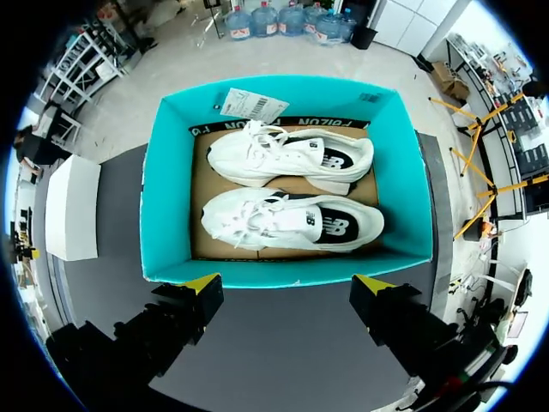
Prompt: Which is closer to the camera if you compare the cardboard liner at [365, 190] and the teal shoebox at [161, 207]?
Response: The teal shoebox.

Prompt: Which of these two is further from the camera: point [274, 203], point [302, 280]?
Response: Point [274, 203].

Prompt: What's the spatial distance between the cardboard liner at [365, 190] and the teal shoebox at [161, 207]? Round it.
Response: About 15 inches.

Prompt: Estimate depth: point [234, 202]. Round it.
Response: About 11 inches.

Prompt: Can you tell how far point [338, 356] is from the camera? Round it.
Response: About 12 inches.

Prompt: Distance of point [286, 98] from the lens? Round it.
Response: About 10 inches.

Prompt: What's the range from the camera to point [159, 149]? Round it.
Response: About 9 inches.

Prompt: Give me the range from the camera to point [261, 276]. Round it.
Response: About 8 inches.

